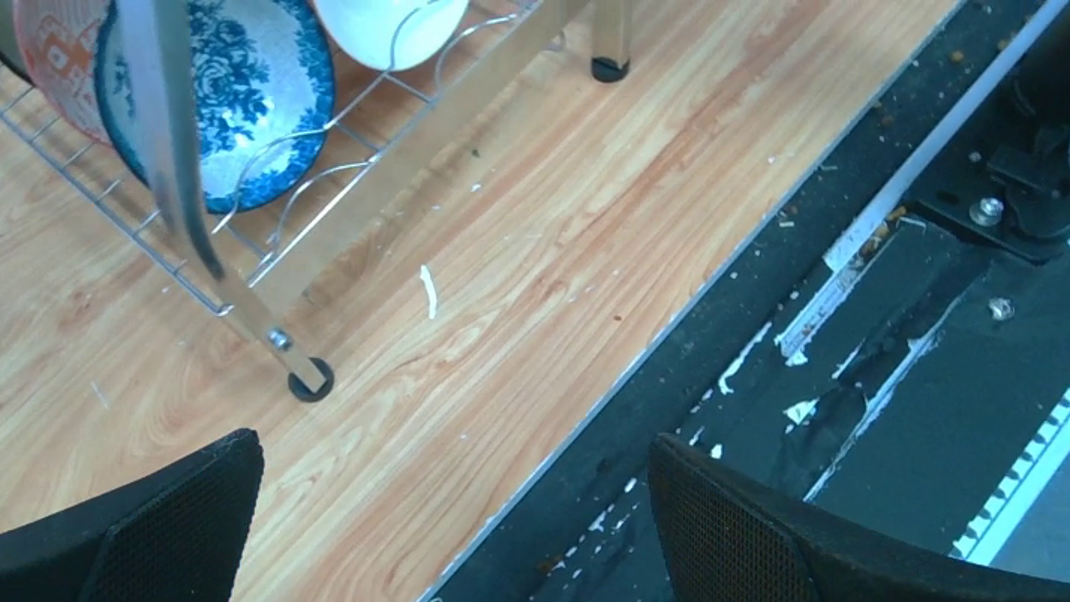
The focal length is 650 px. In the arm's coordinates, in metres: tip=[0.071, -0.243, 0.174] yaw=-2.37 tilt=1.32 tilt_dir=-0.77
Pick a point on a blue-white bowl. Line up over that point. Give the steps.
Blue-white bowl: pixel (258, 41)
Spot straight below the gripper: (500, 561)
Gap right in the image ≈ -0.117 m
Gap up in the image ≈ 0.252 m
Image right, in the arm's axes = (cos(yaw), sin(yaw)) = (cos(-2.37), sin(-2.37)) = (-0.717, -0.697)
Image up, in the arm's axes = (-sin(yaw), cos(yaw)) = (0.697, -0.717)
Move = gap right · image right + gap up · image up = -0.117 · (-0.717, -0.697) + 0.252 · (0.697, -0.717) = (0.260, -0.099) m
Goal = tip + move = (0.071, -0.243) + (0.260, -0.099) = (0.331, -0.342) m
Length of the move = √(0.260² + (-0.099)²) = 0.278 m
Lined up to begin with (within 0.02 m)? 0.278 ≥ 0.02, so no
